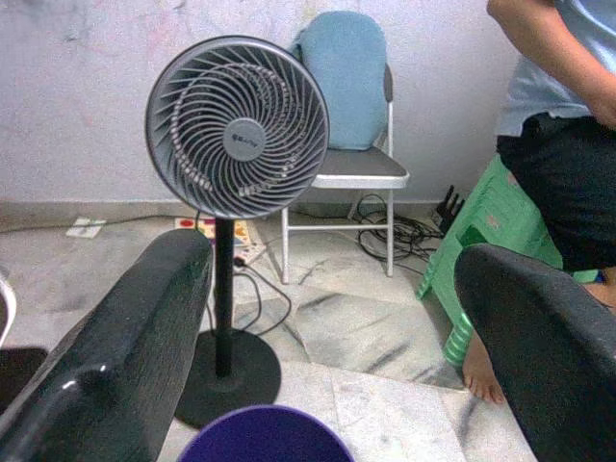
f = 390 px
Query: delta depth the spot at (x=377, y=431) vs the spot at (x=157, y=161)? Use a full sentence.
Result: Depth-wise, the spot at (x=377, y=431) exceeds the spot at (x=157, y=161) by 0.391 m.
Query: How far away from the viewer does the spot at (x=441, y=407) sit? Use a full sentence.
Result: Seen from the camera, the spot at (x=441, y=407) lies at a depth of 1.014 m.
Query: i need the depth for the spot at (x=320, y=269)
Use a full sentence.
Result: Relative to the camera, the spot at (x=320, y=269) sits at a depth of 1.369 m.
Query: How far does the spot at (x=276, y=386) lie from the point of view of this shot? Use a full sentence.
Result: The spot at (x=276, y=386) appears at a camera distance of 0.961 m.
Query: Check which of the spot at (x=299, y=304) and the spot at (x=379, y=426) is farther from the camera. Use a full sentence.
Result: From the camera's viewpoint, the farther of the spot at (x=299, y=304) and the spot at (x=379, y=426) is the spot at (x=299, y=304).
